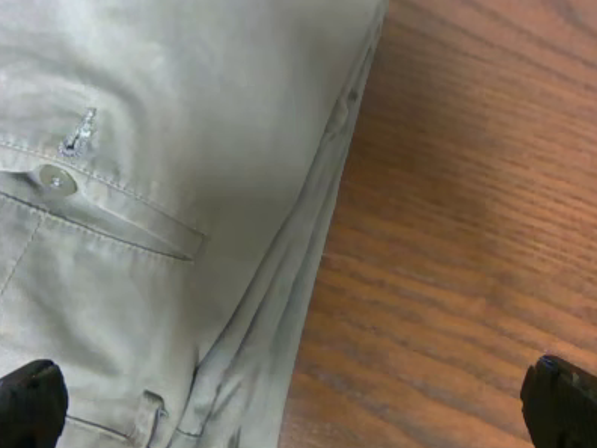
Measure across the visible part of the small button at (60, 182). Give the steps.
Actual size ≈ 1.7 cm
Edges: (38, 172), (76, 190)
Size in the image = √((76 − 38)² + (190 − 172)²) = 42 px
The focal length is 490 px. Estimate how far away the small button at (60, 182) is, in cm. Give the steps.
Distance = focal length × actual size ÷ size in the image = 490 × 1.7 ÷ 42 = 19.8 cm
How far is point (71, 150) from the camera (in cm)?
19.6
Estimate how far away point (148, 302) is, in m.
0.190
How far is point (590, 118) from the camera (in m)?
0.254
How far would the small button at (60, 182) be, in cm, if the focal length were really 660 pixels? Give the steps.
Distance = focal length × actual size ÷ size in the image = 660 × 1.7 ÷ 42 = 26.7 cm
